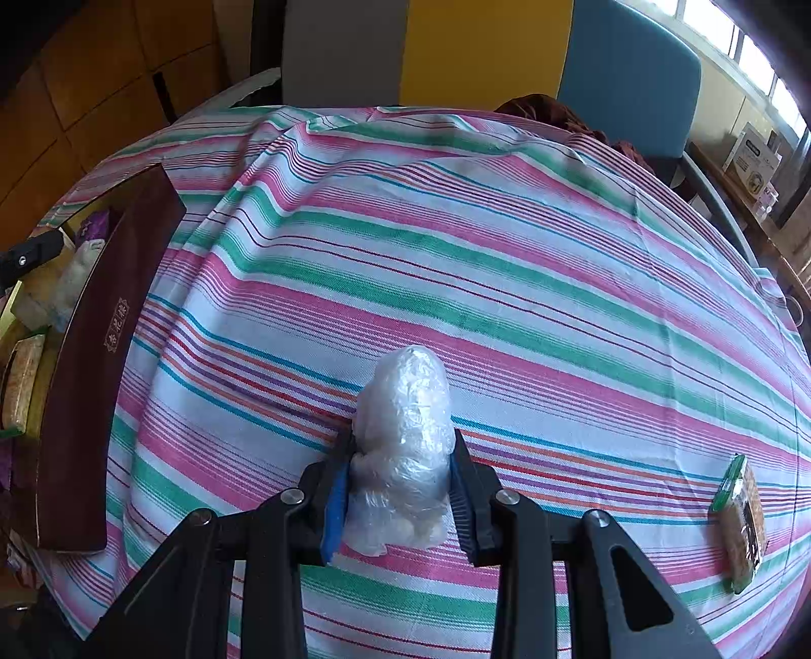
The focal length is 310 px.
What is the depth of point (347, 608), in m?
0.094
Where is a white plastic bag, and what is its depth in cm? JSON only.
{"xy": [404, 429], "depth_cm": 9.6}
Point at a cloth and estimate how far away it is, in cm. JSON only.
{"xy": [612, 349], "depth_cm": 15.3}
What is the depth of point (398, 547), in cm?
10.8
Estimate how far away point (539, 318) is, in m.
0.159
